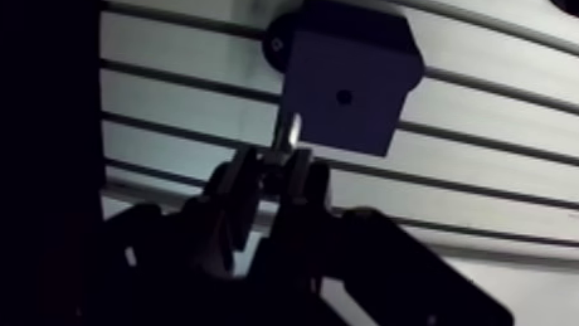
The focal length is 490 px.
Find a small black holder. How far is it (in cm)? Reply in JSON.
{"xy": [341, 48], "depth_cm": 27.5}
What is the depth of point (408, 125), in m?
0.393
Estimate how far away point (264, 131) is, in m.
0.385
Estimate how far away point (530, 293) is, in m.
0.494
